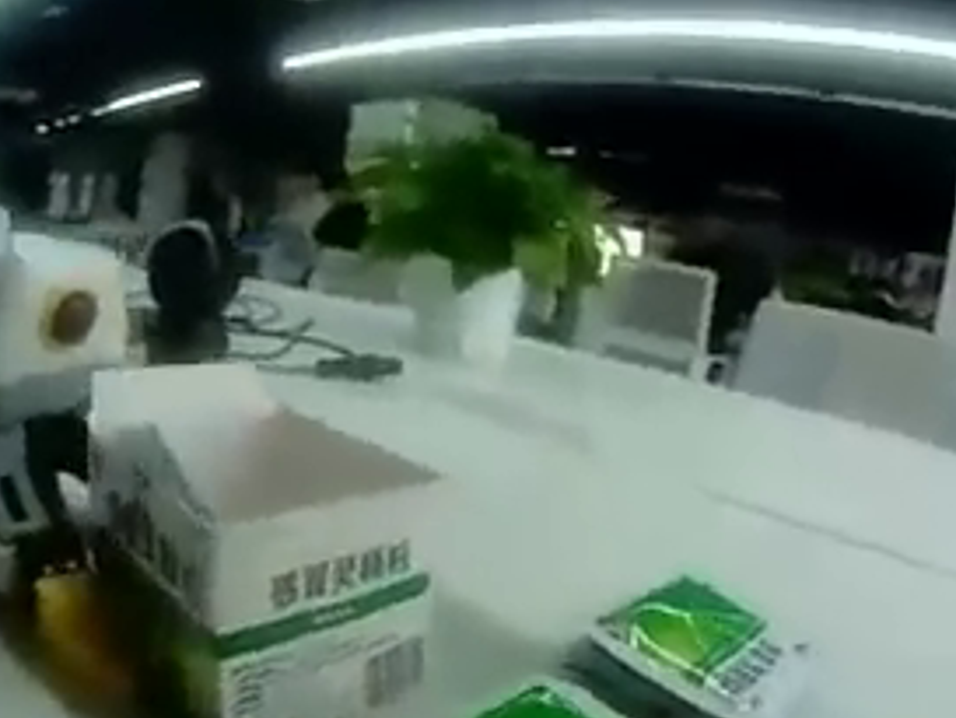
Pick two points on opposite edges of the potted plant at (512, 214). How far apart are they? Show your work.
Physical size ≈ 26.4 cm
Opposite edges: (405, 276), (575, 179)
Size in the image = √((575 - 405)² + (276 - 179)²) = 196 px
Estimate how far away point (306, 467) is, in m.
0.23
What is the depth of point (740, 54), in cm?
378.0
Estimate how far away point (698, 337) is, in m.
2.85
